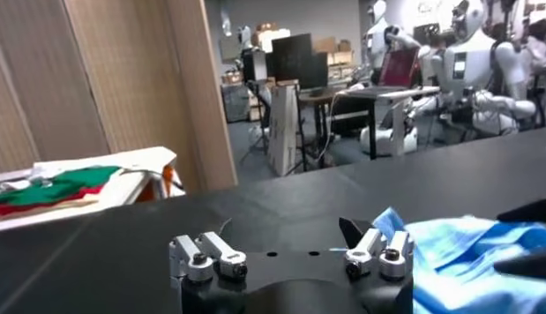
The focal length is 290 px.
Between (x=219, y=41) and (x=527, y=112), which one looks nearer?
(x=527, y=112)

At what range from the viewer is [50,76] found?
1534 millimetres

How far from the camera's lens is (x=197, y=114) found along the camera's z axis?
5.716 ft

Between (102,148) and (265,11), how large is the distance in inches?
226.38

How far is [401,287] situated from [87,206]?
0.678 metres

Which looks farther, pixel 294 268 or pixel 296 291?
pixel 294 268

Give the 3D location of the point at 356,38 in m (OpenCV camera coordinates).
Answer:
(1.833, -2.590, 6.280)

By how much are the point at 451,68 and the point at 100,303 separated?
83.97 inches

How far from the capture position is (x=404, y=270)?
0.152 metres

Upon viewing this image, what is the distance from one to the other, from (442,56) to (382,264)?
2.168 m

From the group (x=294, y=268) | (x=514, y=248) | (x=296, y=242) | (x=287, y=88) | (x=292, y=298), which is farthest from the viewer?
(x=287, y=88)

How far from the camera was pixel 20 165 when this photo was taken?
1697mm

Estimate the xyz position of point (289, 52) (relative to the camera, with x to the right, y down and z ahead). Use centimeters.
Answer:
(12.6, -78.5, 217.2)

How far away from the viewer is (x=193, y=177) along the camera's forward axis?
1985mm

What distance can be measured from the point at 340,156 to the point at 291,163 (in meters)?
0.786

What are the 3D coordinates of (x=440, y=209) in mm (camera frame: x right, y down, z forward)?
(253, 79, 432)

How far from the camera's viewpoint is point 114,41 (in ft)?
4.951

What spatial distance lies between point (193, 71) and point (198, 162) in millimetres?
642

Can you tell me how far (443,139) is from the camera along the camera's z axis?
313.3cm

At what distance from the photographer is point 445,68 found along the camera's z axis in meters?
1.879

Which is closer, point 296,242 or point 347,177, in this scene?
point 296,242

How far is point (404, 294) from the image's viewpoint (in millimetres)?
144

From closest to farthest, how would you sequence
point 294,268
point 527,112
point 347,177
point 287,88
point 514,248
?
point 294,268
point 514,248
point 347,177
point 527,112
point 287,88
